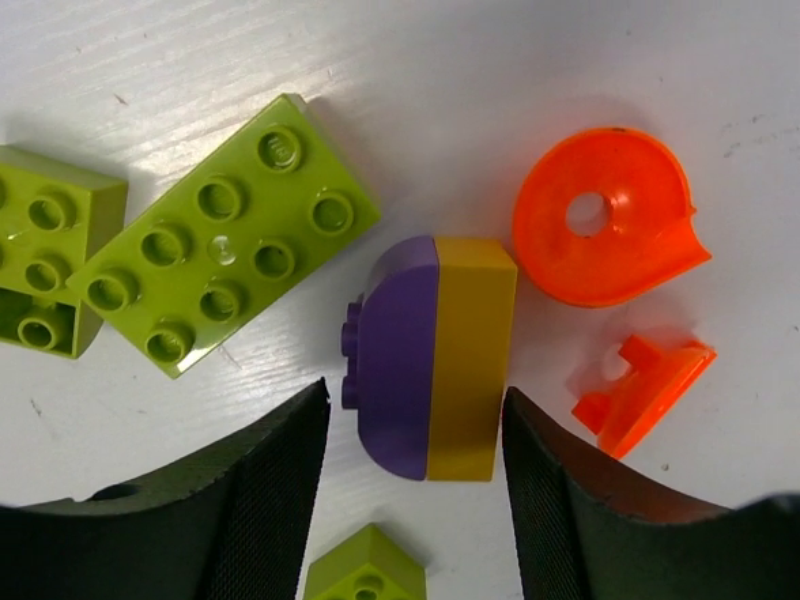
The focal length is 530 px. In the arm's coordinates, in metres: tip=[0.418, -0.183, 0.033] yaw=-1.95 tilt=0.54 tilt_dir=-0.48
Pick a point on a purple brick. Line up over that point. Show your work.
Purple brick: at (388, 332)
Where the gripper would land: (412, 393)
Gap right in the picture ≈ -0.005 m
Gap up in the picture ≈ 0.022 m
Picture right, in the arm's axes = (cos(yaw), sin(yaw)) = (cos(-1.95), sin(-1.95)) = (-0.370, -0.929)
Picture up, in the arm's axes = (-sin(yaw), cos(yaw)) = (0.929, -0.370)
Move = gap right × picture right + gap up × picture up = -0.005 × (-0.370, -0.929) + 0.022 × (0.929, -0.370) = (0.022, -0.003) m
New position = tip + move = (0.418, -0.183) + (0.022, -0.003) = (0.440, -0.186) m
Length of the move = √(0.022² + (-0.003)²) = 0.022 m
Lined up before moving (within 0.02 m)? 0.022 ≥ 0.02, so no
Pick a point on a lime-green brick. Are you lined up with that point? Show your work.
Lime-green brick: at (270, 207)
Where the gripper would land: (412, 393)
Gap right in the picture ≈ -0.030 m
Gap up in the picture ≈ 0.053 m
Picture right, in the arm's axes = (cos(yaw), sin(yaw)) = (cos(-1.95), sin(-1.95)) = (-0.370, -0.929)
Picture up, in the arm's axes = (-sin(yaw), cos(yaw)) = (0.929, -0.370)
Move = gap right × picture right + gap up × picture up = -0.030 × (-0.370, -0.929) + 0.053 × (0.929, -0.370) = (0.060, 0.008) m
New position = tip + move = (0.418, -0.183) + (0.060, 0.008) = (0.478, -0.175) m
Length of the move = √(0.060² + 0.008²) = 0.061 m
Lined up (within 0.02 m)? 0.061 ≥ 0.02, so no
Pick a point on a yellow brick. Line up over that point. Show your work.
Yellow brick: at (476, 271)
Where the gripper would land: (412, 393)
Gap right in the picture ≈ 0.015 m
Gap up in the picture ≈ 0.037 m
Picture right, in the arm's axes = (cos(yaw), sin(yaw)) = (cos(-1.95), sin(-1.95)) = (-0.370, -0.929)
Picture up, in the arm's axes = (-sin(yaw), cos(yaw)) = (0.929, -0.370)
Move = gap right × picture right + gap up × picture up = 0.015 × (-0.370, -0.929) + 0.037 × (0.929, -0.370) = (0.029, -0.028) m
New position = tip + move = (0.418, -0.183) + (0.029, -0.028) = (0.447, -0.211) m
Length of the move = √(0.029² + (-0.028)²) = 0.040 m
Lined up before moving (within 0.02 m)? 0.040 ≥ 0.02, so no
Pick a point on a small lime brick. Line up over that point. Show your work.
Small lime brick: at (61, 210)
Where the gripper would land: (412, 393)
Gap right in the picture ≈ -0.083 m
Gap up in the picture ≈ 0.051 m
Picture right, in the arm's axes = (cos(yaw), sin(yaw)) = (cos(-1.95), sin(-1.95)) = (-0.370, -0.929)
Picture up, in the arm's axes = (-sin(yaw), cos(yaw)) = (0.929, -0.370)
Move = gap right × picture right + gap up × picture up = -0.083 × (-0.370, -0.929) + 0.051 × (0.929, -0.370) = (0.078, 0.058) m
New position = tip + move = (0.418, -0.183) + (0.078, 0.058) = (0.496, -0.125) m
Length of the move = √(0.078² + 0.058²) = 0.097 m
Lined up before moving (within 0.02 m)? 0.097 ≥ 0.02, so no
